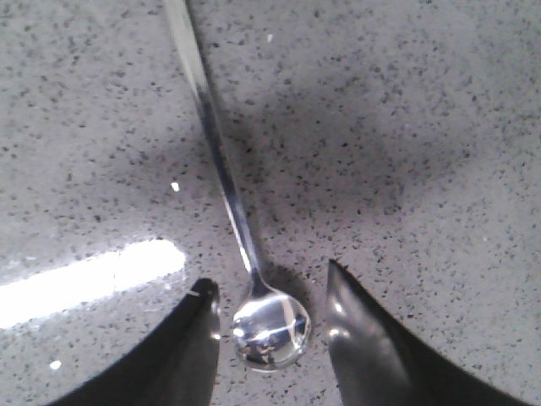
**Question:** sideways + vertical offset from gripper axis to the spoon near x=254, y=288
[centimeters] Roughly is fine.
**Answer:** 1 cm to the left / 4 cm down

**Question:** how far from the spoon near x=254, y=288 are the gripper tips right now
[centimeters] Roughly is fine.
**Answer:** roughly 8 cm

